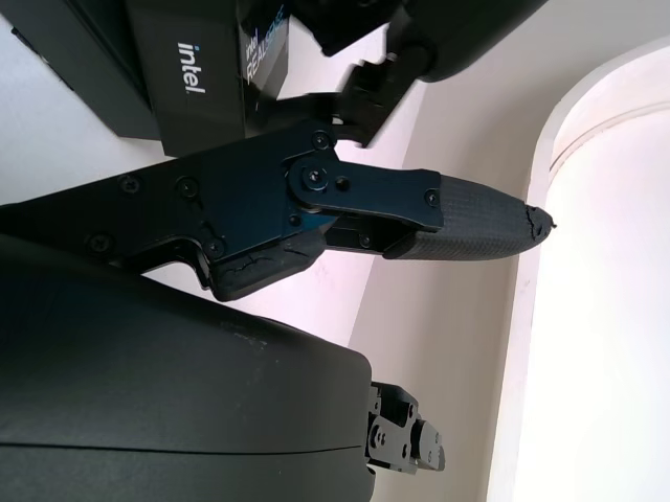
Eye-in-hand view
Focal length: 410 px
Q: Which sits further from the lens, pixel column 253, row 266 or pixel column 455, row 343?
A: Pixel column 455, row 343 lies farther out.
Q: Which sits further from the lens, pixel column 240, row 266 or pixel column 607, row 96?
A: Pixel column 607, row 96 lies farther out.
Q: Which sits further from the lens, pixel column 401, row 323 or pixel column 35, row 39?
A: Pixel column 401, row 323 lies farther out.
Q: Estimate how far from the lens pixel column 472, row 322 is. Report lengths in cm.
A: Approximately 70.2 centimeters.
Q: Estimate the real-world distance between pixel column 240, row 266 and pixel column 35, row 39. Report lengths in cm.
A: Somewhere around 13.9 centimeters.
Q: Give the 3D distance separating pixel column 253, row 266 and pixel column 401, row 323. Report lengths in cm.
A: Looks like 66.0 centimeters.
